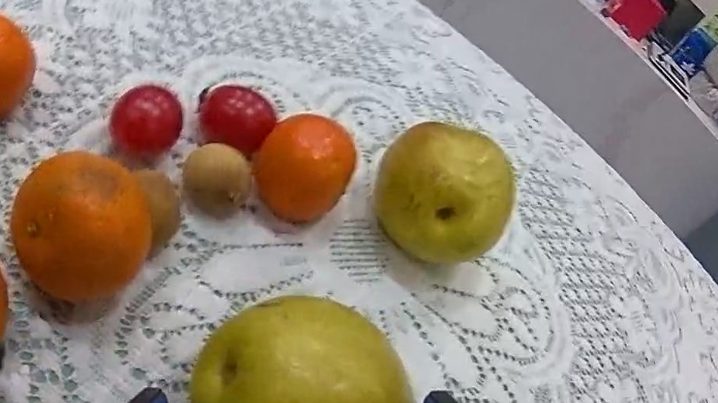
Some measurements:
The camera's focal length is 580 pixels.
The apple at [445, 184] has a width of 60 mm.
Of the apple at [445, 184] and the orange at [79, 211], the lower depth value goes to the orange.
